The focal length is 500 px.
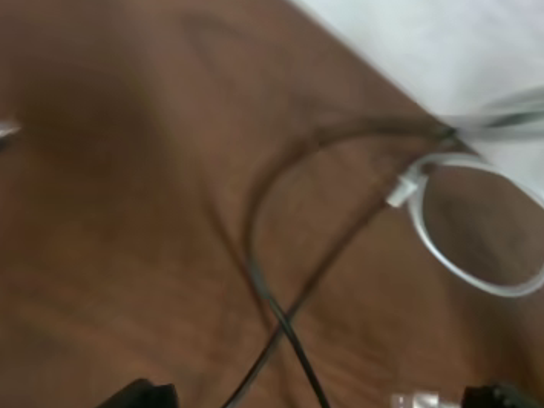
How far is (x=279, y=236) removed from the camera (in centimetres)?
37.6

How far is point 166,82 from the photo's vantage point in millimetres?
360

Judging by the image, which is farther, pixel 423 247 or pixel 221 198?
pixel 423 247

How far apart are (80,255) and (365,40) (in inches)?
13.45

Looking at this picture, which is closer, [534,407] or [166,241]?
[534,407]

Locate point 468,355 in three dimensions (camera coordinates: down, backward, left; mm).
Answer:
(149, -468, -194)

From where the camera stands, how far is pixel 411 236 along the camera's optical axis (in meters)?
0.468

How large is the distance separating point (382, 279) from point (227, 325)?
0.160m

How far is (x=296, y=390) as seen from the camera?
1.131ft

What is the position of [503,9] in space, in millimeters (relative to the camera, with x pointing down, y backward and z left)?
(-171, -427, -204)

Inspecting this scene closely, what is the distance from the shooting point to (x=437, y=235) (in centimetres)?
49.4

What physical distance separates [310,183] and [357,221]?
0.057 meters

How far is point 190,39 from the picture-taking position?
384mm

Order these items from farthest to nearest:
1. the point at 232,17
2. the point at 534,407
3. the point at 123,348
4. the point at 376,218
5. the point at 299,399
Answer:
the point at 376,218 > the point at 232,17 > the point at 299,399 > the point at 123,348 > the point at 534,407

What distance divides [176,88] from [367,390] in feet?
0.881

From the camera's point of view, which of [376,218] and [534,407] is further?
[376,218]

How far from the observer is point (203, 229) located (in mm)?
341

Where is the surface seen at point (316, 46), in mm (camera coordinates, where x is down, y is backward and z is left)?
(-145, -467, -42)

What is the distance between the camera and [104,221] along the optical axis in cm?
30.6

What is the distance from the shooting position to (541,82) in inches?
18.95

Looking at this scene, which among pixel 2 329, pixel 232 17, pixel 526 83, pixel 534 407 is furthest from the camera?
pixel 526 83
